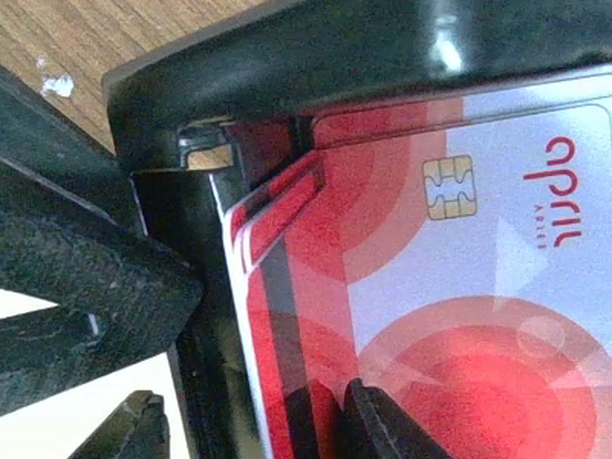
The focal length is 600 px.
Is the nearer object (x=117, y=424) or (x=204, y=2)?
(x=117, y=424)

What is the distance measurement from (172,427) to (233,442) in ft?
0.162

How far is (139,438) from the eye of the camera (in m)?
0.079

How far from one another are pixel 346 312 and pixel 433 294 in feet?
0.057

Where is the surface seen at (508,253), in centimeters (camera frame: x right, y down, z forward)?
(3.8, 0.4, 11.7)

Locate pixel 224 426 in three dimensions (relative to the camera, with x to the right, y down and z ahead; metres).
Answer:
(-0.012, 0.029, 0.089)

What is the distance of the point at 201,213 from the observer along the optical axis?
0.077 meters

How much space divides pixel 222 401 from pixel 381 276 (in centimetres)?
4.4

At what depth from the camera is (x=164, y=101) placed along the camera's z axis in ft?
0.223

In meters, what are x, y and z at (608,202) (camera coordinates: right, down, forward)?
(0.055, -0.005, 0.113)

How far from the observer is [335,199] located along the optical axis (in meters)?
0.116

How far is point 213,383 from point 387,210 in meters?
0.048

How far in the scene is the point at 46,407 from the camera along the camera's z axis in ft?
0.434

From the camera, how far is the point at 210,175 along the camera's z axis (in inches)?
2.88

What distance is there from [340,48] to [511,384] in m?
0.098

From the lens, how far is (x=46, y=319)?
0.079 meters

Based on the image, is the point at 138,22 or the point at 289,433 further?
the point at 138,22

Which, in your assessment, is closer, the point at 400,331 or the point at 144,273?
the point at 144,273

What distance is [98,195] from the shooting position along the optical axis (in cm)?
9.4

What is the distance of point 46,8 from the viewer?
4.38 inches

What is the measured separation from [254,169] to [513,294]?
0.064 metres
